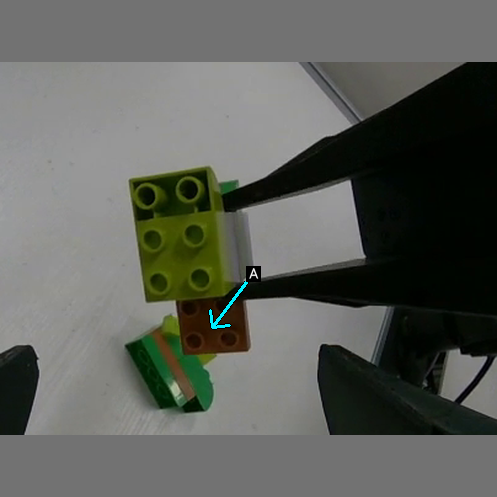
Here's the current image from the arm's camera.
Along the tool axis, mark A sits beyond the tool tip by 48 millimeters.
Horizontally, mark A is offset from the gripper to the right.
